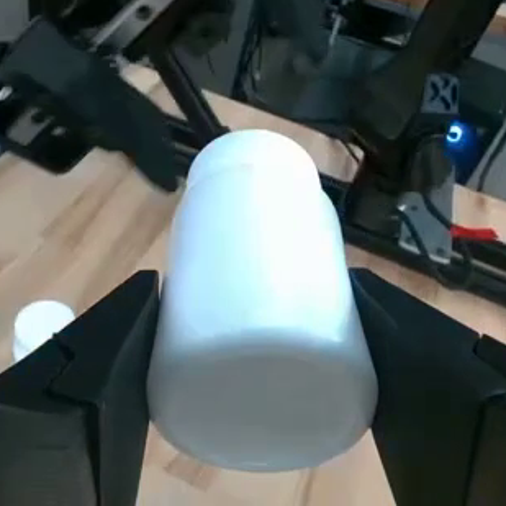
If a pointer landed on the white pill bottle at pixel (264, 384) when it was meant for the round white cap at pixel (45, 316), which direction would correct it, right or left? Left
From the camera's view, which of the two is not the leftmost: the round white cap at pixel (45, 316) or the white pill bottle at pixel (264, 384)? The white pill bottle
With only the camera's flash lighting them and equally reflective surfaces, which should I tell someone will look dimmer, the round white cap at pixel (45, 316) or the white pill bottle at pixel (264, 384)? The round white cap
